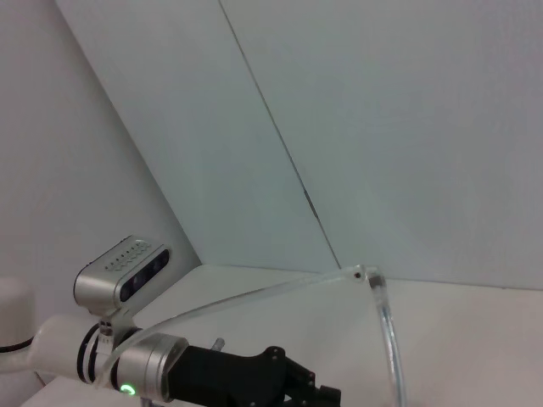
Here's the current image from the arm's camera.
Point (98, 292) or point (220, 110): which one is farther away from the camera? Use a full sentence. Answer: Seen from the camera, of point (98, 292) and point (220, 110) the further one is point (220, 110).
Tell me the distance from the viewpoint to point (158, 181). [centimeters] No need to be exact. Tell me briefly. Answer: The picture puts point (158, 181) at a depth of 104 cm.
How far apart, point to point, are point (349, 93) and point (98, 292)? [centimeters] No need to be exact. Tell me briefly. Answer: Going straight from point (349, 93) to point (98, 292) covers 36 cm.
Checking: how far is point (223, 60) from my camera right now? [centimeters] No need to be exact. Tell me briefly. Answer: The camera sees point (223, 60) at a depth of 72 cm.
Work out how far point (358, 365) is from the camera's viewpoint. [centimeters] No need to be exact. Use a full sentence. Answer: The estimated depth of point (358, 365) from the camera is 60 cm.
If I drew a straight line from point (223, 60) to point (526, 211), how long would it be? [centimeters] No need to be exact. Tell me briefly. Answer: Going straight from point (223, 60) to point (526, 211) covers 44 cm.
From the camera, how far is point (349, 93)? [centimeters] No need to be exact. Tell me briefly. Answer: Point (349, 93) is at a depth of 61 cm.
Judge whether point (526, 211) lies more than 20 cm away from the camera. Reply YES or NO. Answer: YES
